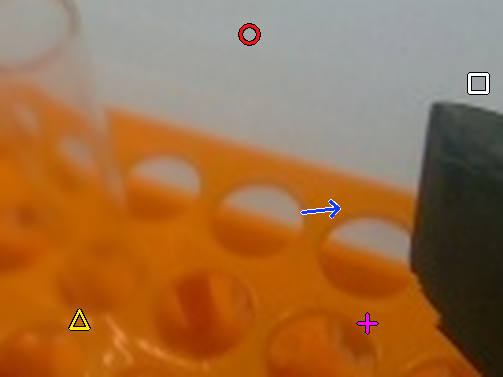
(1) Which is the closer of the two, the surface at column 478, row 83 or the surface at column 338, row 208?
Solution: surface at column 338, row 208
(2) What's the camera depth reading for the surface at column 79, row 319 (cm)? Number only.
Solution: 14.7
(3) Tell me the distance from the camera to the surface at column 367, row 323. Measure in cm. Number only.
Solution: 14.1
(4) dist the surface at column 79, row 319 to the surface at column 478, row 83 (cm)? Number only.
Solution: 14.1
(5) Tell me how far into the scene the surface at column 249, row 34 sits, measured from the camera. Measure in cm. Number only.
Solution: 26.1
